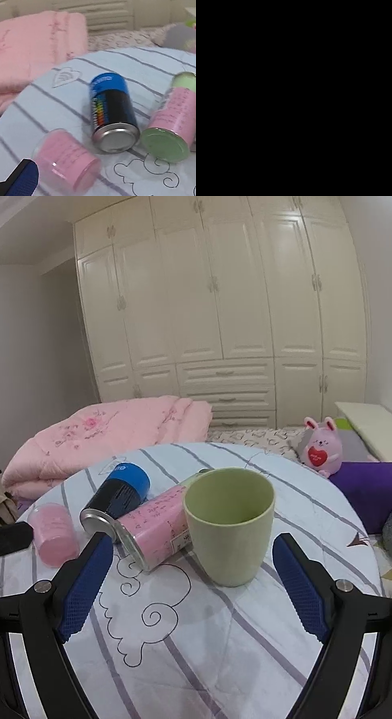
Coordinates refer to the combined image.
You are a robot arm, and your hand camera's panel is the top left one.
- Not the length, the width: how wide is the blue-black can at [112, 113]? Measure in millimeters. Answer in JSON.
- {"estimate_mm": 58}
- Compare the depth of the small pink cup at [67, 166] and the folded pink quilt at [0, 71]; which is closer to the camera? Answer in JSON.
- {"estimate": "small pink cup"}
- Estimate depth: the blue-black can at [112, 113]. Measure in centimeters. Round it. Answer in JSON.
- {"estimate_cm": 25}
